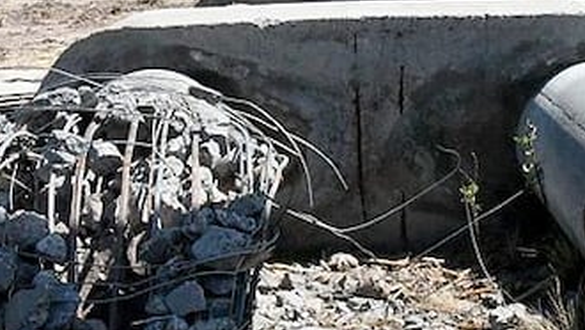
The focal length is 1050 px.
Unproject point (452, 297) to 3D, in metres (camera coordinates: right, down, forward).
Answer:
(0.71, 0.58, 4.58)

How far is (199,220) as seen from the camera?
3.30 m

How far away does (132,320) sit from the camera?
10.5 feet

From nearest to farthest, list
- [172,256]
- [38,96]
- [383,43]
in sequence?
[172,256] → [38,96] → [383,43]

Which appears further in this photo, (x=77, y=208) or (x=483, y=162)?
(x=483, y=162)

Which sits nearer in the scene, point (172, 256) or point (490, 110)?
point (172, 256)

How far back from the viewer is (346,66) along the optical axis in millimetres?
5028

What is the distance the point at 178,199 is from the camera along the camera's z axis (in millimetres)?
3404

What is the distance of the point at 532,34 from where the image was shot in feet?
16.5

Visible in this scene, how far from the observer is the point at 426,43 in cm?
500

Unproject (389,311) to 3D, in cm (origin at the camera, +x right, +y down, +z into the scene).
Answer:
(41, 62, 438)

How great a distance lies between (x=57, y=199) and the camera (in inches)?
136

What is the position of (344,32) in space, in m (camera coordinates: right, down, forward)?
(0.25, -0.62, 4.97)

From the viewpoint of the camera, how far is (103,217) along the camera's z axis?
11.1 ft

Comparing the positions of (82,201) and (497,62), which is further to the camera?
(497,62)

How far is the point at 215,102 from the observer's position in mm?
4534

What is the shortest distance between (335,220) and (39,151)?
1934mm

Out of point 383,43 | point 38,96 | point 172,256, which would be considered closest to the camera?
point 172,256

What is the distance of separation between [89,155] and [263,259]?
706 millimetres

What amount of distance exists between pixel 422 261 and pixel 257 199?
1804mm

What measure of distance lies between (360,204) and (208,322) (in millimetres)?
2219

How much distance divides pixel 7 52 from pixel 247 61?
22.6 feet

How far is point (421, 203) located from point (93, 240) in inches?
91.6
